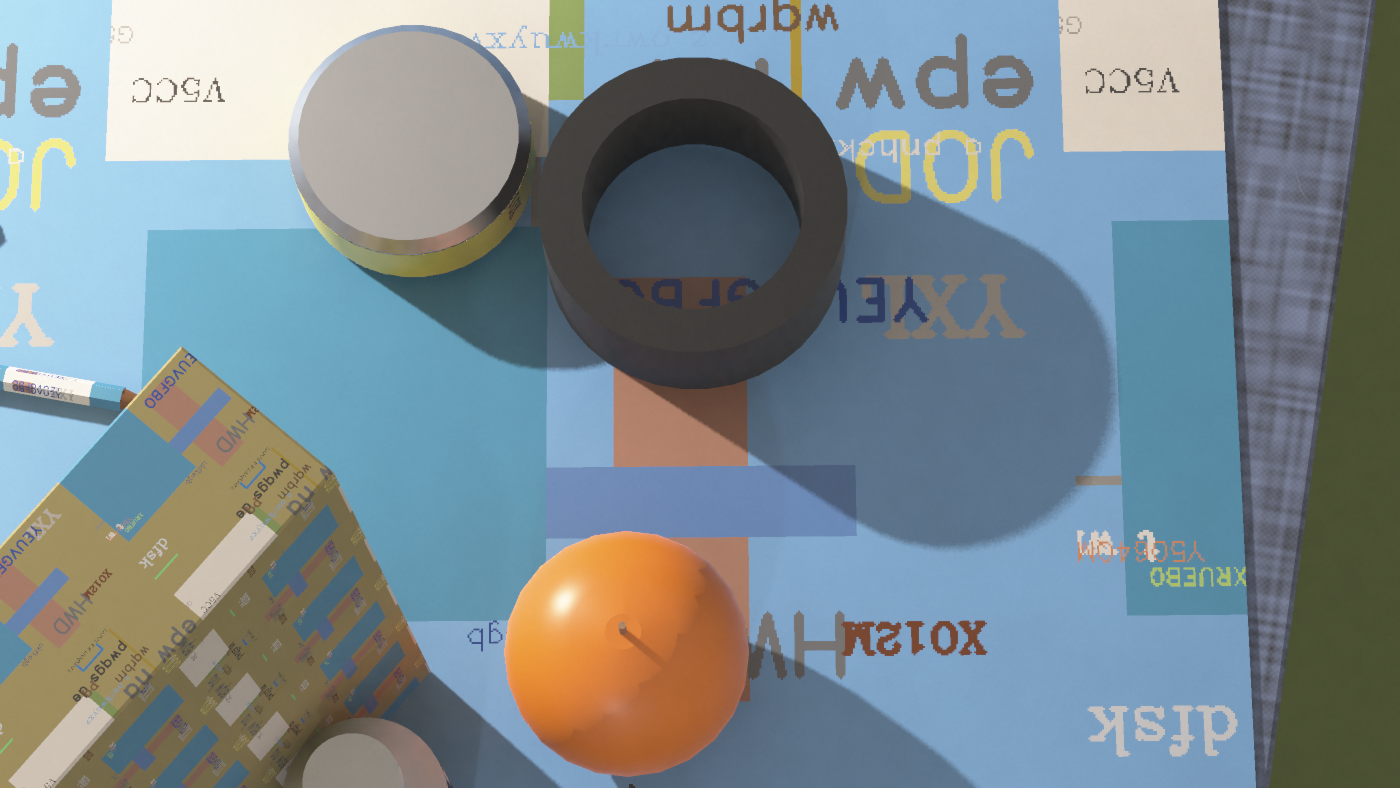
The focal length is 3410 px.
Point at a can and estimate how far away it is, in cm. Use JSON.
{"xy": [412, 150], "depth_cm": 118.5}
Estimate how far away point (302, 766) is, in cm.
107.1
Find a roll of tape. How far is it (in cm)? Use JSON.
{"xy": [679, 118], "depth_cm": 119.4}
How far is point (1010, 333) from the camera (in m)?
1.201
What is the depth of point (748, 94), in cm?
117.5
